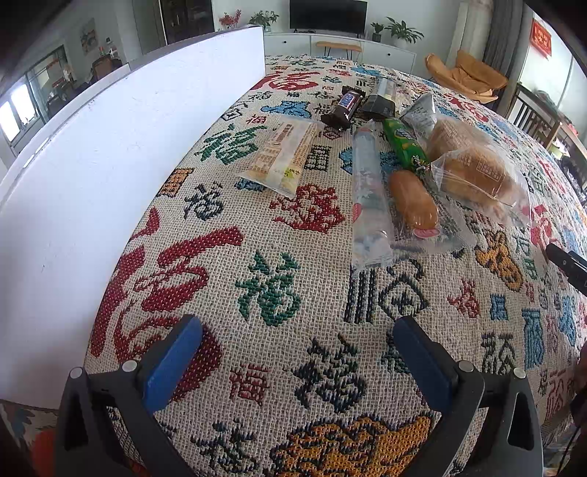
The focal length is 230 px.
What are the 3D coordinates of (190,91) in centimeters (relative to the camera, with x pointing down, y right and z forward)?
(-14.7, -9.7, 15.0)

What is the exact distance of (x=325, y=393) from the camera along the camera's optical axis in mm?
93

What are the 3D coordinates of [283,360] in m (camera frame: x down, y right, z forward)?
(0.053, -0.006, 0.102)

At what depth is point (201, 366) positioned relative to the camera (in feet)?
0.323

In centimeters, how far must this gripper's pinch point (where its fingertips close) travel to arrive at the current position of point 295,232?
4.8

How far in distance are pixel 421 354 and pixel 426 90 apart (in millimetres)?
501

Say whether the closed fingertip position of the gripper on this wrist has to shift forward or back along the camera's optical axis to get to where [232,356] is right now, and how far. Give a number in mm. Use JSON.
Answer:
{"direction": "back", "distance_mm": 29}

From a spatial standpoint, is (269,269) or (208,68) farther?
(208,68)

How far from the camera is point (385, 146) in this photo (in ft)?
0.623

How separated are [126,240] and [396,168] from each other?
225mm

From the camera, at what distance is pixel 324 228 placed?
141 mm

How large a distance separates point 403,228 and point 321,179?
70mm

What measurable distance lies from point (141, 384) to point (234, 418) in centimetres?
5.3

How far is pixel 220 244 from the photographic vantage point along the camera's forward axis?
133mm

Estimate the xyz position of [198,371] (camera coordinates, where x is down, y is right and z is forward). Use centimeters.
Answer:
(6.1, -5.1, 9.7)

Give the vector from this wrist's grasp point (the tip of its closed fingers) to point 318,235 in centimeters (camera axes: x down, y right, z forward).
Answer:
(-4.5, 1.4, 0.8)

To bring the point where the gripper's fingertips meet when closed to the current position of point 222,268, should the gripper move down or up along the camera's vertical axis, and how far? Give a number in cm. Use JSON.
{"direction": "up", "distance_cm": 2.6}

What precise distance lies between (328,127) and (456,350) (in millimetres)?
221

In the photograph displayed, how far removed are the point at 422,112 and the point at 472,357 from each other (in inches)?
9.37

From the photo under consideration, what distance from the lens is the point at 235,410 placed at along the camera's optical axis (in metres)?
0.088

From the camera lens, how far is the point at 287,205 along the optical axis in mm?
150

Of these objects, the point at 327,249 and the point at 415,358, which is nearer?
the point at 415,358

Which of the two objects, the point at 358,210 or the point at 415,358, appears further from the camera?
the point at 358,210

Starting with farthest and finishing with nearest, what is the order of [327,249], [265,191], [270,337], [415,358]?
1. [265,191]
2. [327,249]
3. [270,337]
4. [415,358]

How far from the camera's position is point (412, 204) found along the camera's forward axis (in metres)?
0.126

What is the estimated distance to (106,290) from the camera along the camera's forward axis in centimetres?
11.6

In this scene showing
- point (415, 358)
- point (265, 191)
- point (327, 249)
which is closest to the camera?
point (415, 358)
